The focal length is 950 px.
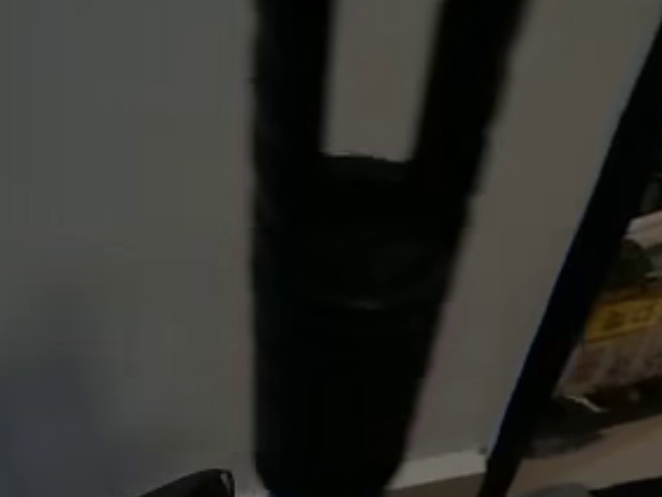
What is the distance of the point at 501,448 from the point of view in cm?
71.9

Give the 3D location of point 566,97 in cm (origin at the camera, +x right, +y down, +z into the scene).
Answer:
(11.6, -7.4, 46.6)

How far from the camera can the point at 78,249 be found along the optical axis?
18.55 inches

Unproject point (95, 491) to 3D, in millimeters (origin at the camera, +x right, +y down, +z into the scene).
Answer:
(-158, 164, 645)

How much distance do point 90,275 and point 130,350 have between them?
68 millimetres

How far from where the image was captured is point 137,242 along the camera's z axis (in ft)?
1.563

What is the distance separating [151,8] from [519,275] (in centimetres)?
28.8

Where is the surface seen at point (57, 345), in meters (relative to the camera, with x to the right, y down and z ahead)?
(-0.145, 0.053, 0.521)

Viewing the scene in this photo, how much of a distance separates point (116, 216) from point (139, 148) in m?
0.043

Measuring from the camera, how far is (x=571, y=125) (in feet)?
1.583

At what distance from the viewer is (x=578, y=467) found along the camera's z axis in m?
0.818

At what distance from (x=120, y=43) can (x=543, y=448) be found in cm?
55.2

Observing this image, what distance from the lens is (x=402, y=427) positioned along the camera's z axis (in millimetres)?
102

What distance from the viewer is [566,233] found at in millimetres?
550

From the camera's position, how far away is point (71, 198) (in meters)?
0.446

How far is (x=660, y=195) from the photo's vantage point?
0.856 metres
